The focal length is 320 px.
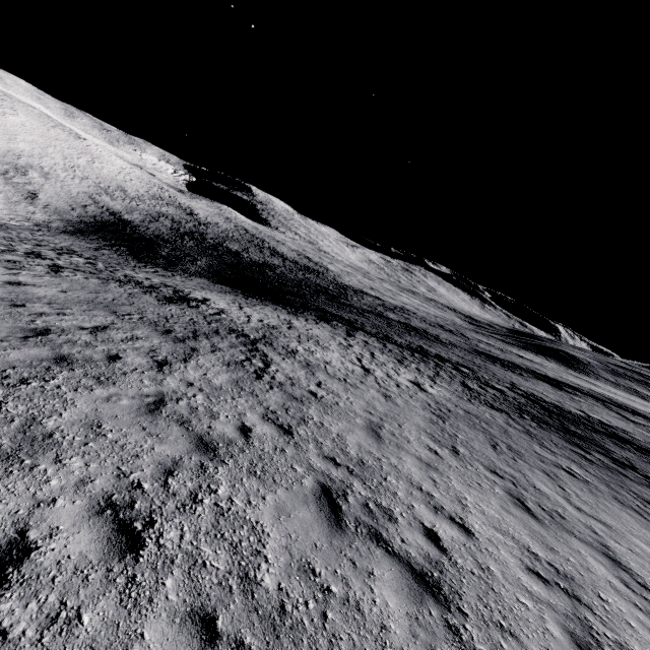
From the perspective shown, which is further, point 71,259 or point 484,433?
point 71,259

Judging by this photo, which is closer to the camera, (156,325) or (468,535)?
(468,535)

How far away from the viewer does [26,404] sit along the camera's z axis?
5.37 metres

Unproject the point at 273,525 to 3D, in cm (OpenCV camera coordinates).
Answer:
(-74, 290, 470)

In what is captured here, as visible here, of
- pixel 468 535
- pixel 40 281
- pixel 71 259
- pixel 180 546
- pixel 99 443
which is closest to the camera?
pixel 180 546

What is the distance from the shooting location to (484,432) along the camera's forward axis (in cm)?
1359

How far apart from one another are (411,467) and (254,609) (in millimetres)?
5532

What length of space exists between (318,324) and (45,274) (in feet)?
63.5

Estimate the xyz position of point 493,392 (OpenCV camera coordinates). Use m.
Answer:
(11.57, 4.65, 22.38)

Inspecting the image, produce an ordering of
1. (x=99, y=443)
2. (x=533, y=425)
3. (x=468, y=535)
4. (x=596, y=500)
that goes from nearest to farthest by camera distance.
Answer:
(x=99, y=443) < (x=468, y=535) < (x=596, y=500) < (x=533, y=425)

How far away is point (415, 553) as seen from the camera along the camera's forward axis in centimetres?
521

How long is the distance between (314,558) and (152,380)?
5573 millimetres

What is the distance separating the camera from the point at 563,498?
9711 millimetres

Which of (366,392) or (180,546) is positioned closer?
(180,546)

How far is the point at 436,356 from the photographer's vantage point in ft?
99.9

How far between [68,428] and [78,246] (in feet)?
162

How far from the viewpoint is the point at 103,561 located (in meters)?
3.41

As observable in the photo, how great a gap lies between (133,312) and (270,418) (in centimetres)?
902

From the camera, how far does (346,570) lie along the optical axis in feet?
14.4

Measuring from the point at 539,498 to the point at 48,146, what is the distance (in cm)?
10879

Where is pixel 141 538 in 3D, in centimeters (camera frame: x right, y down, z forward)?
(-214, 250, 380)

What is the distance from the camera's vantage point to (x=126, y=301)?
49.9 ft

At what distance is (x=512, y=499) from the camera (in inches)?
334
